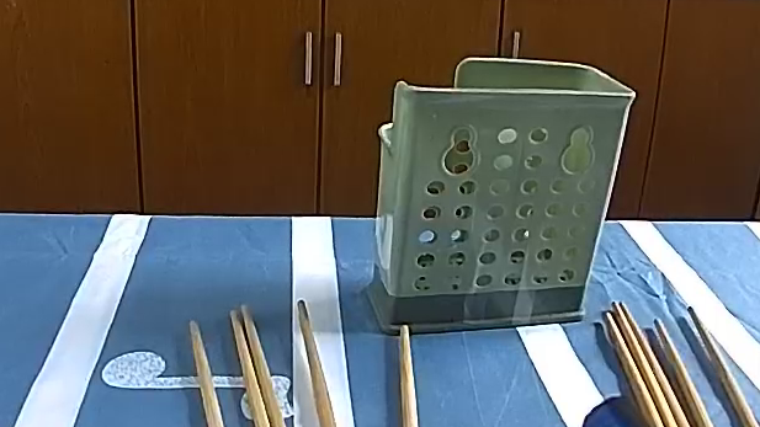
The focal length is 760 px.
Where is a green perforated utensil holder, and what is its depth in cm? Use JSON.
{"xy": [501, 161], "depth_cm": 38.5}
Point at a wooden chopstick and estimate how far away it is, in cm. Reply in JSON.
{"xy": [207, 389], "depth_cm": 36.6}
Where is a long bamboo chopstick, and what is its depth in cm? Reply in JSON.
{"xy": [261, 417], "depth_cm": 34.4}
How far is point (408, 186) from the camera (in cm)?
38.7
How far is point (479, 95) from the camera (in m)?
0.366
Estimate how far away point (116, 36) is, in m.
1.473
